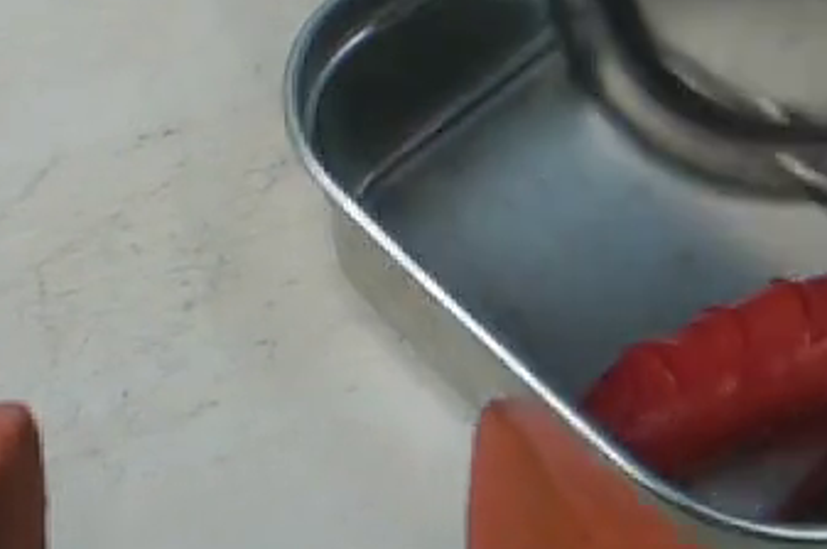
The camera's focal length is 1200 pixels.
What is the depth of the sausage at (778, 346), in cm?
25.3
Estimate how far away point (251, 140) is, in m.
0.328
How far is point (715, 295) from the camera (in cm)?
29.0
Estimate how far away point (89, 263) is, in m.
0.308
